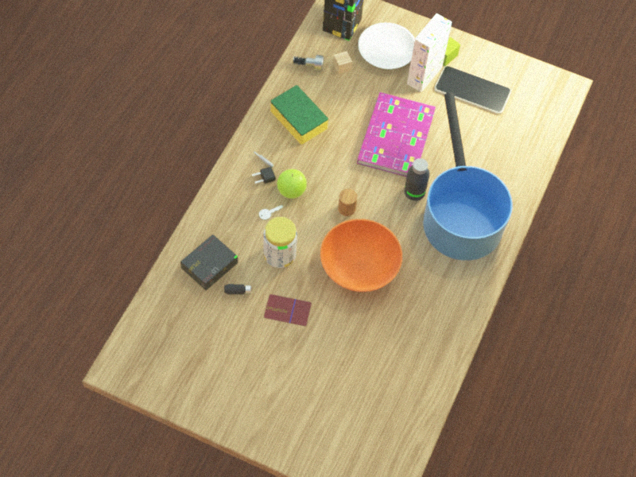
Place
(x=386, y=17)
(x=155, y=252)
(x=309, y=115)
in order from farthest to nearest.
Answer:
(x=155, y=252), (x=386, y=17), (x=309, y=115)

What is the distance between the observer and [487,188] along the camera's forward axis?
2.420 meters

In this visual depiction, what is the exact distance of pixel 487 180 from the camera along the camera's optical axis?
7.881ft

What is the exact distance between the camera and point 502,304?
10.542 feet

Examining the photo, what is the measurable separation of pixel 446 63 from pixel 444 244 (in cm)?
48.5

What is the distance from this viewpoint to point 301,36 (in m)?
2.655

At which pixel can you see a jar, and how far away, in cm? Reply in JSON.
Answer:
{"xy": [280, 242], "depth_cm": 227.2}

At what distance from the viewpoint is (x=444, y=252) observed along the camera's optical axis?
2.380 metres

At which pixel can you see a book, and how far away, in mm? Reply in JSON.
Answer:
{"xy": [396, 134], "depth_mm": 2512}

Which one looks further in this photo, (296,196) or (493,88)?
(493,88)

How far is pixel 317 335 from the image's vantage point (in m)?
2.288

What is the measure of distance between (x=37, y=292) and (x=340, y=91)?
3.624 ft

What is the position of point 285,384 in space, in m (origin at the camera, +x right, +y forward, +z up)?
(-0.061, 2.235, -0.278)

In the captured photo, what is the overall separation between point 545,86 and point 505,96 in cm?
10.3

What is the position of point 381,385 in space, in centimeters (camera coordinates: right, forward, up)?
(12.1, 224.2, -28.0)

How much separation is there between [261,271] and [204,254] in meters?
0.118

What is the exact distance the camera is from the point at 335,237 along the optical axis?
236.4cm

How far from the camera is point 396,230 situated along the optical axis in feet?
7.919

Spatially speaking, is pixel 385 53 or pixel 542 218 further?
pixel 542 218
